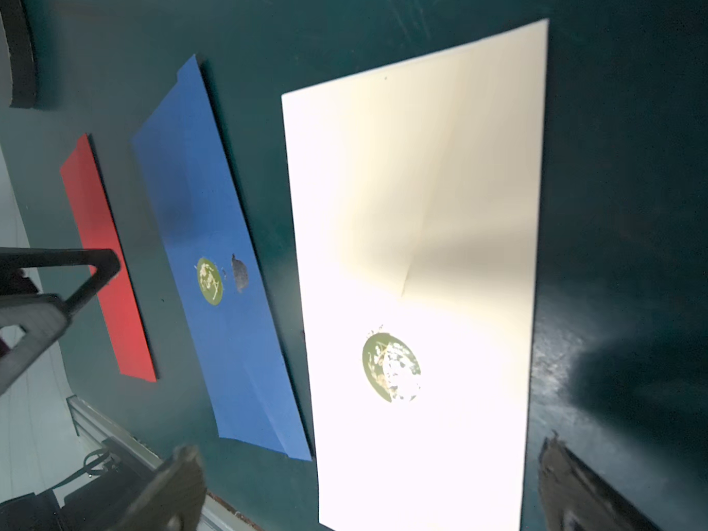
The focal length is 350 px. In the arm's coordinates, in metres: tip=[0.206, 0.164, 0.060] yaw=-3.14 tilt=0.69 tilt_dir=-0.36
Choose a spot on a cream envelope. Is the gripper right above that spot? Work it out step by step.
Cream envelope: at (418, 207)
Where the gripper would land: (448, 383)
Offset right in the image ≈ -0.015 m
Offset up in the image ≈ 0.063 m
Image right, in the arm's axes = (cos(yaw), sin(yaw)) = (cos(-3.14), sin(-3.14)) = (-1.000, -0.002)
Image up, in the arm's axes = (-sin(yaw), cos(yaw)) = (0.002, -1.000)
Move = offset right × image right + offset up × image up = -0.015 × (-1.000, -0.002) + 0.063 × (0.002, -1.000) = (0.015, -0.063) m
Goal = tip + move = (0.206, 0.164) + (0.015, -0.063) = (0.221, 0.101) m
Length of the move = √(0.015² + (-0.063)²) = 0.065 m
Lined up (within 0.02 m)? 0.065 ≥ 0.02, so no
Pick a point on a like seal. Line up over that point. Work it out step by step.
Like seal: at (391, 367)
Where the gripper would land: (448, 383)
Offset right in the image ≈ -0.026 m
Offset up in the image ≈ -0.002 m
Image right, in the arm's axes = (cos(yaw), sin(yaw)) = (cos(-3.14), sin(-3.14)) = (-1.000, -0.002)
Image up, in the arm's axes = (-sin(yaw), cos(yaw)) = (0.002, -1.000)
Move = offset right × image right + offset up × image up = -0.026 × (-1.000, -0.002) + (-0.002) × (0.002, -1.000) = (0.026, 0.002) m
Goal = tip + move = (0.206, 0.164) + (0.026, 0.002) = (0.232, 0.166) m
Length of the move = √(0.026² + 0.002²) = 0.026 m
Lined up before moving (within 0.02 m)? 0.026 ≥ 0.02, so no
